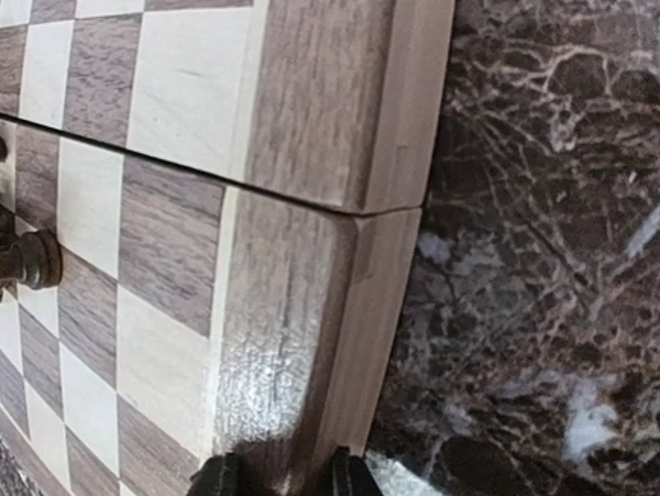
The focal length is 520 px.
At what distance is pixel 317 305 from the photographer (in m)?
0.079

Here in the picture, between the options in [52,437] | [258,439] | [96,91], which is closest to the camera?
[258,439]

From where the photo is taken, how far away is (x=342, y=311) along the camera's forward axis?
0.079 m

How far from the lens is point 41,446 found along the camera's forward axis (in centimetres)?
16.9

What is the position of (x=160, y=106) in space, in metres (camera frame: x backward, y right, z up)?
(-0.098, -0.034, 0.028)

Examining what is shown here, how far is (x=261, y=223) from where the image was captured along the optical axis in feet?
0.278

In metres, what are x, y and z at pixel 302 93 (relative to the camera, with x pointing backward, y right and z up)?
(-0.077, -0.004, 0.024)

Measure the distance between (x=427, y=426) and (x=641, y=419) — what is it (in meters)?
0.042

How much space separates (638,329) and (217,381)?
76 millimetres

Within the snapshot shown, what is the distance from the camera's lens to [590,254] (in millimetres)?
79

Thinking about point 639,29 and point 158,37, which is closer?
point 639,29

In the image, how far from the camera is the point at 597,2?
0.233 feet

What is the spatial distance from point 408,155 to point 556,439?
0.058 m

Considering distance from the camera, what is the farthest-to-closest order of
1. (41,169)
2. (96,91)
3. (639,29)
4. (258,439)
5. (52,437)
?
(52,437), (41,169), (96,91), (258,439), (639,29)

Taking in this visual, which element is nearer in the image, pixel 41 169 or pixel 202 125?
pixel 202 125

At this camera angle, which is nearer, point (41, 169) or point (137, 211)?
point (137, 211)

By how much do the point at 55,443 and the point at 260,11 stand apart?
161 mm

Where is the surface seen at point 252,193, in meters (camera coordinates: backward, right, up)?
(-0.085, -0.013, 0.009)

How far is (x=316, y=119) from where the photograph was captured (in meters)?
0.076

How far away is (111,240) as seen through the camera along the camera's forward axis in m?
0.115

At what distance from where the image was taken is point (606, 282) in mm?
78

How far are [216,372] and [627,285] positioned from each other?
0.246 feet

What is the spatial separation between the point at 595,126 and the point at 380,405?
0.068 m
